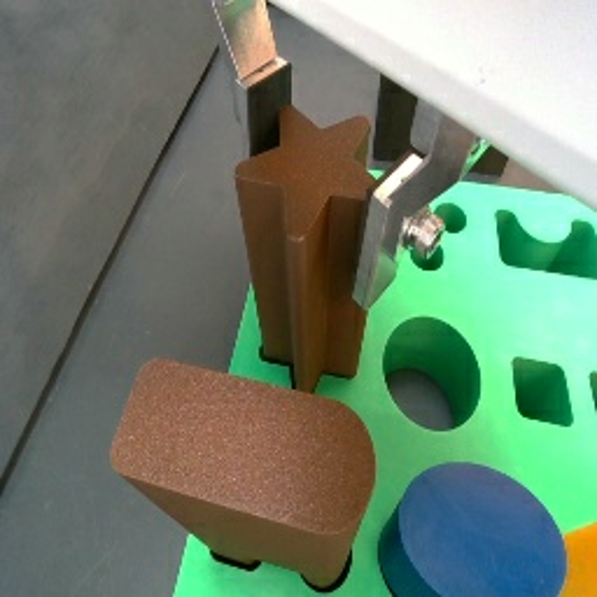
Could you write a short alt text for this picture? A metal gripper holds a brown star-shaped block above a green board with shaped holes.
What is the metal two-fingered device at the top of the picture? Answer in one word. Gripper
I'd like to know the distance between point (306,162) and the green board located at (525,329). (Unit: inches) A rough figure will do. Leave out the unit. 6
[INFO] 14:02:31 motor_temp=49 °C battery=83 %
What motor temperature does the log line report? The log line reports a motor temperature of 49 °C.
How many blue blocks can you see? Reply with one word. One
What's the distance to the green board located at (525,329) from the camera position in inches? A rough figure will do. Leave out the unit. 8
